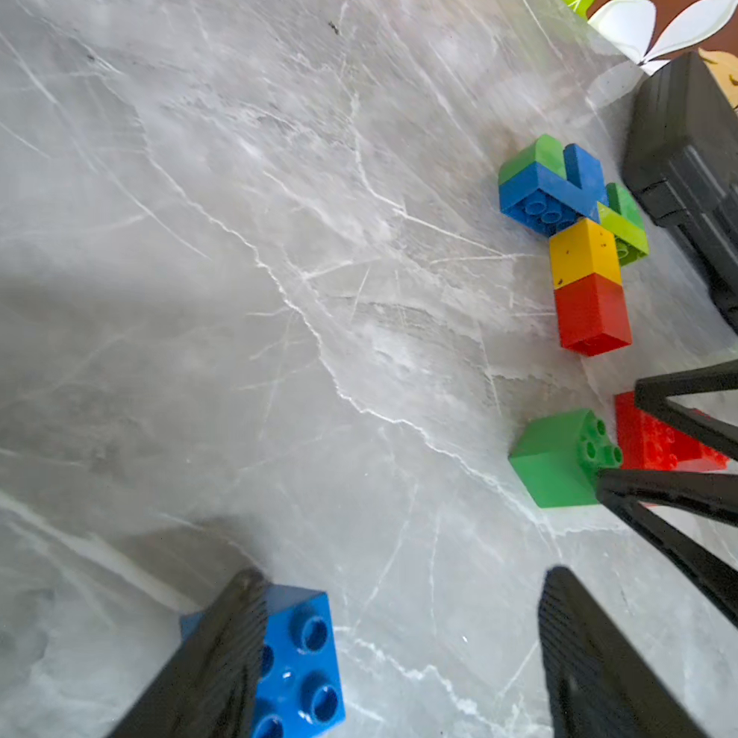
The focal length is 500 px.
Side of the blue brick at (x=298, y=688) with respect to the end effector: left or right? left
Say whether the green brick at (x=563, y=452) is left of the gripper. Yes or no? no
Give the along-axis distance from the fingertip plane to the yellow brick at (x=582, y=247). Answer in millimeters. 250
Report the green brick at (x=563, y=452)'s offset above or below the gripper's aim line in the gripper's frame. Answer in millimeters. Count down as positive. 76
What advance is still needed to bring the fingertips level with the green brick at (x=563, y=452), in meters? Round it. 0.13
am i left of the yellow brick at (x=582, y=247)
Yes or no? yes
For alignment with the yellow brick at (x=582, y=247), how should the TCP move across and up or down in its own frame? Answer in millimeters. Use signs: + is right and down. 118, 23
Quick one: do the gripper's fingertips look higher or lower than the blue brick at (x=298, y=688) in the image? higher
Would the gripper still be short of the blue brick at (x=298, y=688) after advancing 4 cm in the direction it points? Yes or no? no
